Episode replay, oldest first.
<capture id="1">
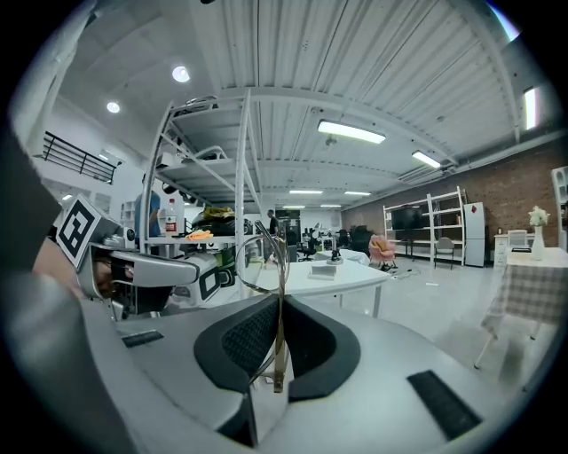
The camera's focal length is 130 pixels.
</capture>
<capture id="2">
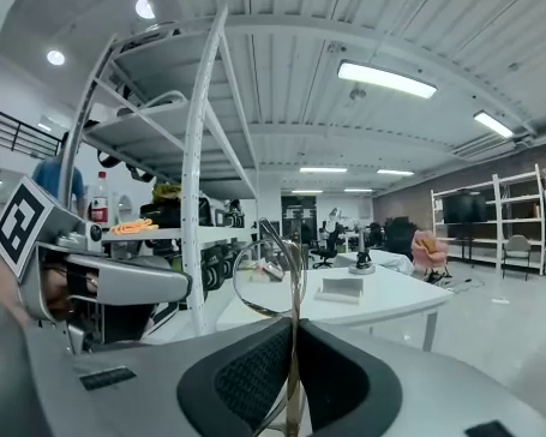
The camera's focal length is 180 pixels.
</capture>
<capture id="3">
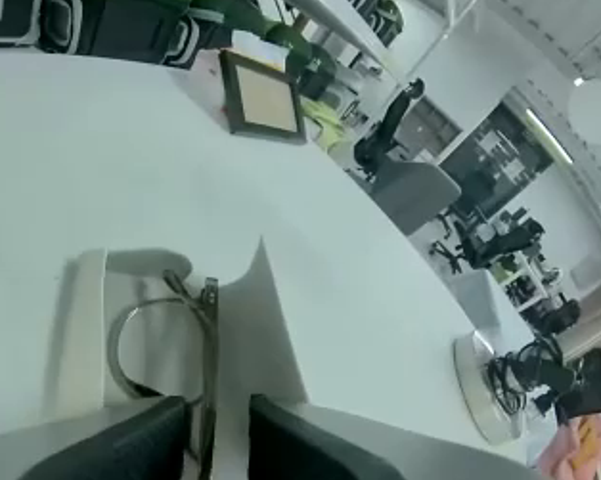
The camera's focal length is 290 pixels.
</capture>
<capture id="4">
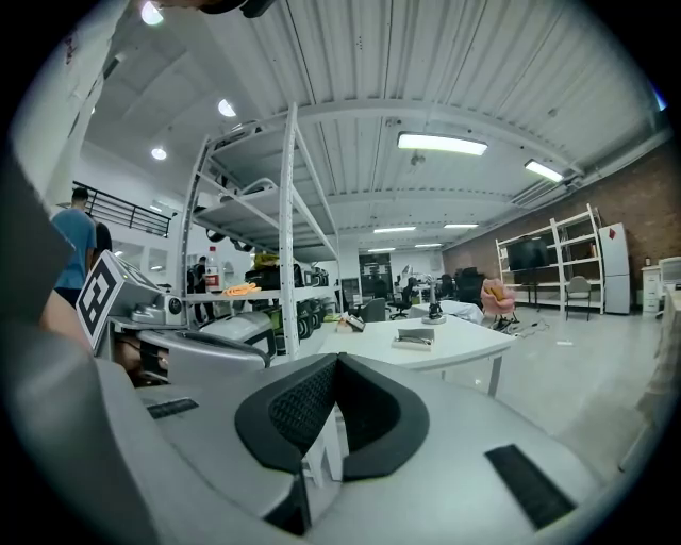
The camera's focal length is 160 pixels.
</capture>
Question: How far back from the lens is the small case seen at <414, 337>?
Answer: Roughly 619 millimetres from the viewpoint.

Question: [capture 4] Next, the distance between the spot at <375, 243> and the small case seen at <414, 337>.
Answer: Around 4359 millimetres, point to point.

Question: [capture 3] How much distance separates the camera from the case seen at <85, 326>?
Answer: 98 millimetres or so.

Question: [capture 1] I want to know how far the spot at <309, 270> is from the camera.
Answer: Close to 923 millimetres.

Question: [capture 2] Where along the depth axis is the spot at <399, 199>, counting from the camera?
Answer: 4794 millimetres.

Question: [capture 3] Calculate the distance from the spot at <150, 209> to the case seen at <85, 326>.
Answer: That's roughly 105 millimetres.

